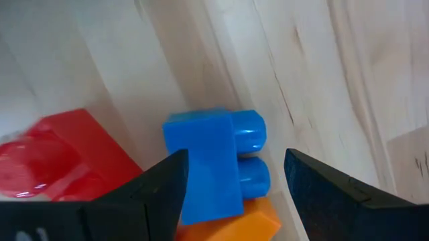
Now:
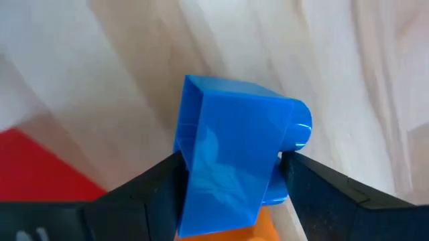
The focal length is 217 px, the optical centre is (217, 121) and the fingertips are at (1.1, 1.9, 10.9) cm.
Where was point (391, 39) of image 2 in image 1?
[367, 65]
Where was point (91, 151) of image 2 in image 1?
[135, 132]
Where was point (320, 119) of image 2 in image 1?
[315, 125]
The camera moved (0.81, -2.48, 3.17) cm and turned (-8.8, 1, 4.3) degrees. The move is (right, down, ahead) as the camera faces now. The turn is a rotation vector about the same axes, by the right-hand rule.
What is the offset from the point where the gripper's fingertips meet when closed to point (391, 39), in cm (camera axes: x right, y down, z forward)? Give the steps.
Same point in image 1: (367, 65)
Lens distortion: small
Without the rotation = (367, 65) rotated by (8.8, -1, -4.3) degrees = (364, 17)
Disparity in x = 364 - 391 = -27 px
Pixels from centre = 364 - 217 = 147 px
Depth = (focal length × move right - pixels from centre × move ahead) / disparity = (217 × 0.81 - 147 × 3.17) / (-27) = (175.77 - 465.99) / (-27) = -290.22 / (-27) = 10.7 cm
Right of the camera = (x - centre x) × depth / focal length = (391 - 217) × 10.7 / 217 = 8.6 cm
Down from the camera = (y - centre y) × depth / focal length = (39 - 121) × 10.7 / 217 = -4.0 cm
From the fingertips = (right, down, depth) - fingertips = (8.6, -4.0, 10.7) - (1.1, 1.9, 10.9) = (7.5, -5.9, -0.2) cm
Would the fingertips close on that exact spot? no
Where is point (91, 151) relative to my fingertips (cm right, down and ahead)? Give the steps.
Same point in image 1: (135, 132)
Lens distortion: small
Without the rotation = (135, 132) rotated by (8.8, -1, -4.3) degrees = (130, 105)
Disparity in y = 105 - 151 = -46 px
Pixels from centre = 105 - 121 = -16 px
Depth = (focal length × move down - pixels from centre × move ahead) / disparity = (217 × (-2.48) - (-16) × 3.17) / (-46) = (-538.16 - (-50.72)) / (-46) = -487.44 / (-46) = 10.6 cm
Right of the camera = (x - centre x) × depth / focal length = (91 - 217) × 10.6 / 217 = -6.2 cm
Down from the camera = (y - centre y) × depth / focal length = (151 - 121) × 10.6 / 217 = 1.5 cm
From the fingertips = (right, down, depth) - fingertips = (-6.2, 1.5, 10.6) - (1.1, 1.9, 10.9) = (-7.3, -0.4, -0.3) cm
Would the fingertips close on that exact spot? no
